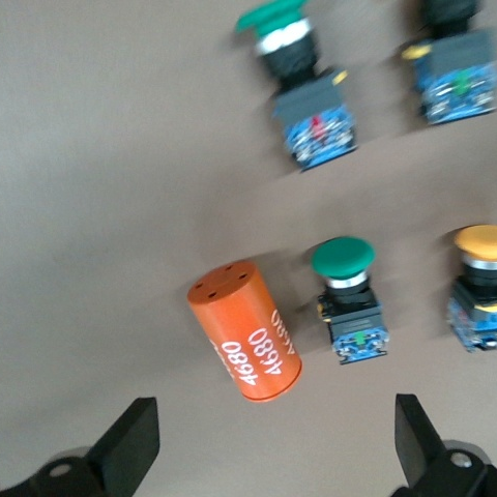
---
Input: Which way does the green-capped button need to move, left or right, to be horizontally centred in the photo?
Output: left
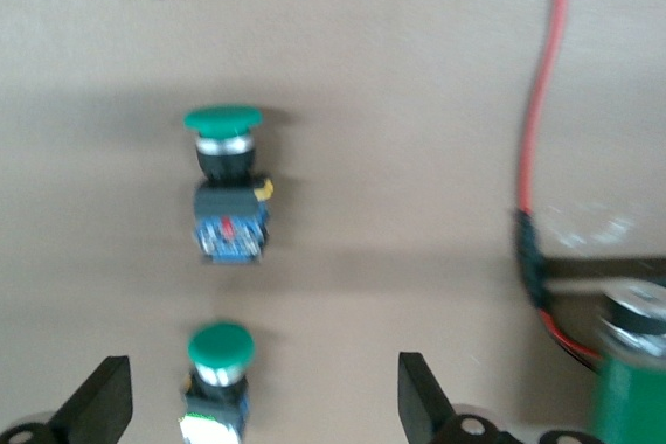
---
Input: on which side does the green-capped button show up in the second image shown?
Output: left
